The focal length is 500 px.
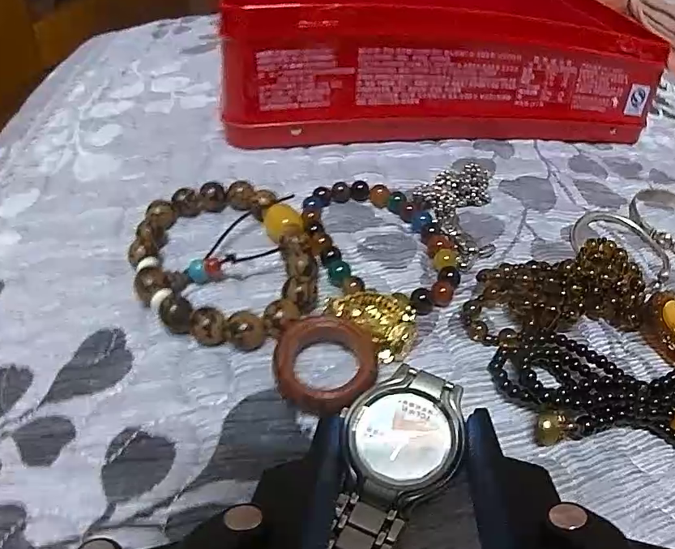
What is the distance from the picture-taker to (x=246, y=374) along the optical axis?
13.9 cm

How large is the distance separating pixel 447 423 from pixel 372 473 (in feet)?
0.071

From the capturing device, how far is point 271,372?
0.139 metres

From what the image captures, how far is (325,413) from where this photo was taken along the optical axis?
0.128 meters

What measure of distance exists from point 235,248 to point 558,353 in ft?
0.376

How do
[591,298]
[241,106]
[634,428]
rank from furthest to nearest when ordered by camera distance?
1. [241,106]
2. [591,298]
3. [634,428]

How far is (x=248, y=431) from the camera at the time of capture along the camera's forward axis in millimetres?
126

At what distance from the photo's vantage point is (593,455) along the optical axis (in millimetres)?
119

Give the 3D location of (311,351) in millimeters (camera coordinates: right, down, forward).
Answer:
(-8, 22, 145)

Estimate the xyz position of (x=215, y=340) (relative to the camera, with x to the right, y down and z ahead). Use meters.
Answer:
(-0.036, 0.019, 0.142)

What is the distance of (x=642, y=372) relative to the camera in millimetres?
141

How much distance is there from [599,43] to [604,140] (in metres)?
0.065

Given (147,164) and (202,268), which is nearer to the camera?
(202,268)

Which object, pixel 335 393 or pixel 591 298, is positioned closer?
pixel 335 393

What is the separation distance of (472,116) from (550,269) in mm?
107

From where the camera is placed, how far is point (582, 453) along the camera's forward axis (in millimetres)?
121

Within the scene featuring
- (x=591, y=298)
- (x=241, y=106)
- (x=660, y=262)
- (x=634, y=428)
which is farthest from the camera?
(x=241, y=106)

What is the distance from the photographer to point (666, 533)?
9.9cm

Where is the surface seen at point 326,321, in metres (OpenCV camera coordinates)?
(-0.003, 0.013, 0.142)

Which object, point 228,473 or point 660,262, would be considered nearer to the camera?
point 228,473

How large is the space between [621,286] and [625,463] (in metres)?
0.067

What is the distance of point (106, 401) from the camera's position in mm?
129
